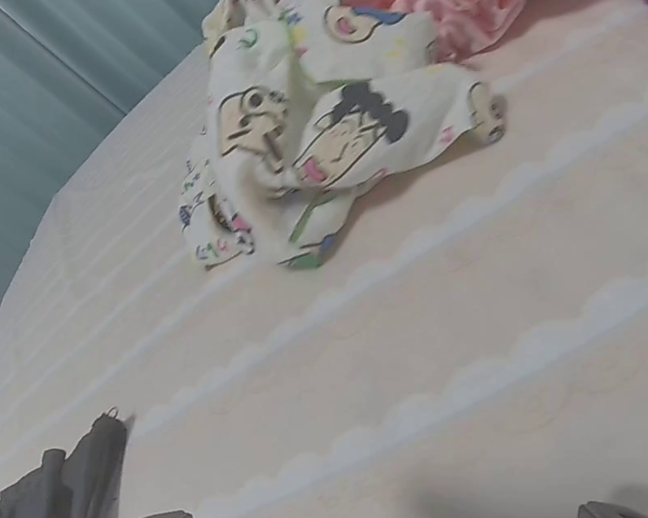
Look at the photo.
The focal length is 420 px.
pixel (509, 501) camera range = 0.111 m.
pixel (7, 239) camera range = 1.892 m.
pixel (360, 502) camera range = 0.143 m.
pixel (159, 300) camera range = 0.343 m.
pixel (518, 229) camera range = 0.167 m.
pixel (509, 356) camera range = 0.139 m.
